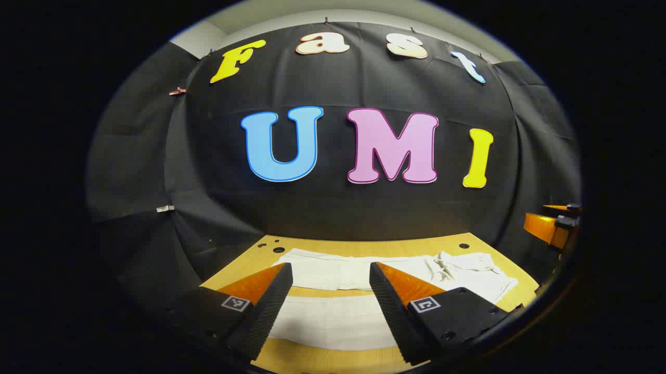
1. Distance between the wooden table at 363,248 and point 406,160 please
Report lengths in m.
Approx. 0.447 meters.
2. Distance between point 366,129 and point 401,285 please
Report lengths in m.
Approx. 0.543 meters.
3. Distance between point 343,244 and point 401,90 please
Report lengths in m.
Approx. 0.759 meters.
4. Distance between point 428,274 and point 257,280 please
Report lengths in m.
Approx. 0.559 meters.
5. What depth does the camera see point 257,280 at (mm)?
Approx. 108 millimeters.
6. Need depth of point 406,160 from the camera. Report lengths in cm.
Approx. 55.6 centimeters.
